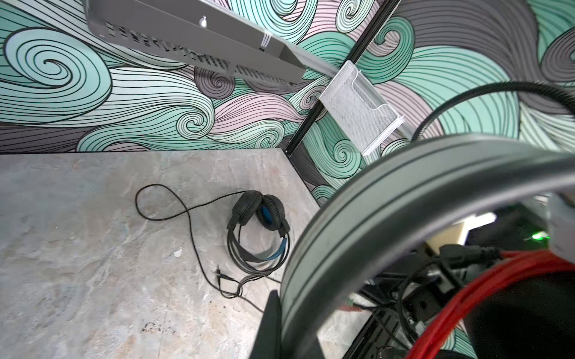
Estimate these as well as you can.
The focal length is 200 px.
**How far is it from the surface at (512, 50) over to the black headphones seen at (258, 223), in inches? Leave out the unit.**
30.6

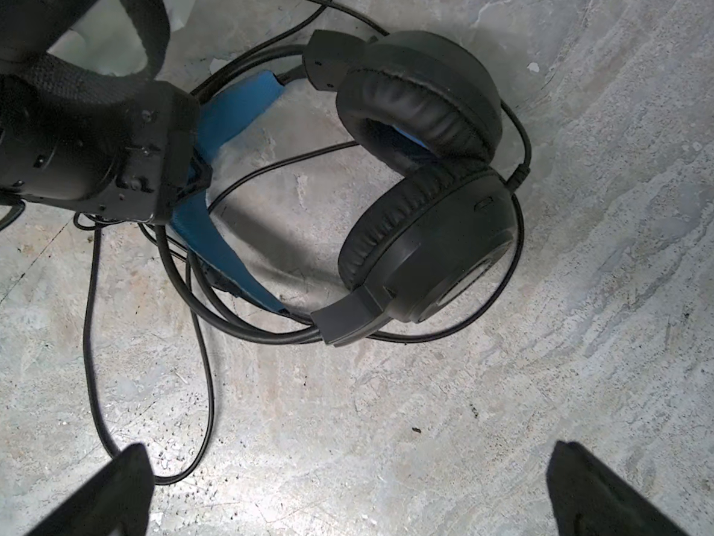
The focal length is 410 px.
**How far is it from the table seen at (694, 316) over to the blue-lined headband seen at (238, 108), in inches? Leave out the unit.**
13.0

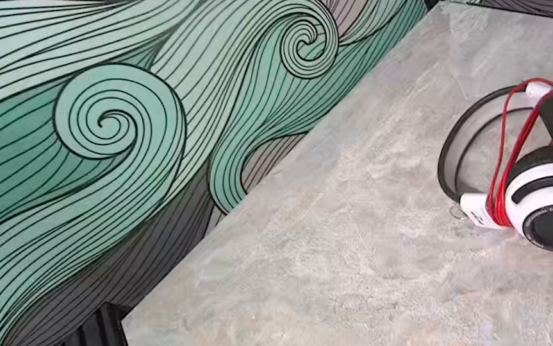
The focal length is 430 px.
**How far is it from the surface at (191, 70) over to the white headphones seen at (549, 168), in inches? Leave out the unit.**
20.7

